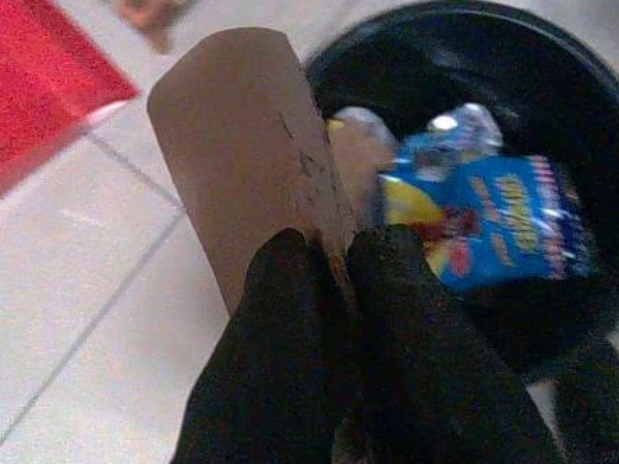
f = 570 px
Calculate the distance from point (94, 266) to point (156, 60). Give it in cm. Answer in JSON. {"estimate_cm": 23.3}
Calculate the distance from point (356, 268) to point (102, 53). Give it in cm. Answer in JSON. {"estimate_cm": 60.1}
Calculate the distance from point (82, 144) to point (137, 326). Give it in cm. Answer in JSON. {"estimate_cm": 20.7}
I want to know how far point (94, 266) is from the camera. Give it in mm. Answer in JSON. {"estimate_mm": 592}
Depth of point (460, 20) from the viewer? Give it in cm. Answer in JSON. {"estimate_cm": 39.1}
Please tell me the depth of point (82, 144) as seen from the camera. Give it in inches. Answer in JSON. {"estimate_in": 23.6}
